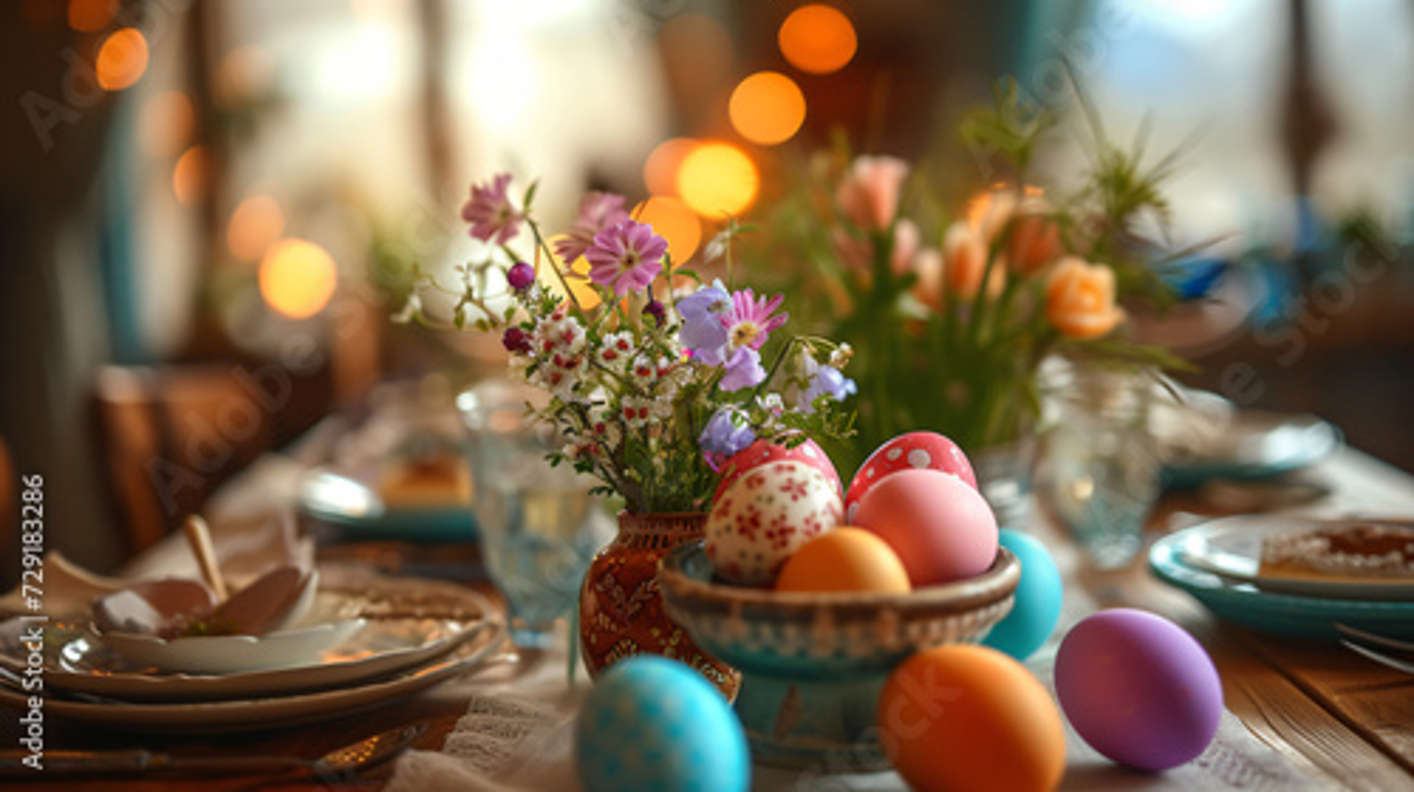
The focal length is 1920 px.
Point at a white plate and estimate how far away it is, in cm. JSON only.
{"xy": [233, 649], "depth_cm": 72.9}
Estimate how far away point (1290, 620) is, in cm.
80.3
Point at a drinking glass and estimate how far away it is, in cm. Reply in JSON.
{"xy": [527, 510], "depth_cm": 90.5}
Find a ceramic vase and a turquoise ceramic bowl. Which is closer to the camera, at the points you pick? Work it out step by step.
Ceramic vase: pixel (640, 601), depth: about 71.0 cm
Turquoise ceramic bowl: pixel (824, 651), depth: about 61.9 cm
Compare the depths: 61.9 < 71.0
Closer: turquoise ceramic bowl
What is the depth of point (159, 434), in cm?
155.8
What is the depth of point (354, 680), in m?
0.740
